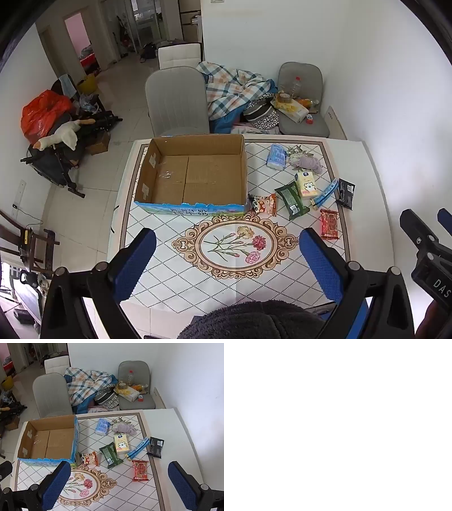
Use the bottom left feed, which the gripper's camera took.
the blue tissue pack at (102, 426) width (real): 72mm
straight-line distance the black packet at (156, 447) to the orange snack bag at (90, 459): 340mm
spatial distance the yellow tissue pack at (121, 445) to the red packet at (140, 470): 153mm
the orange snack bag at (90, 459) vs the blue tissue pack at (102, 426) nearer: the orange snack bag
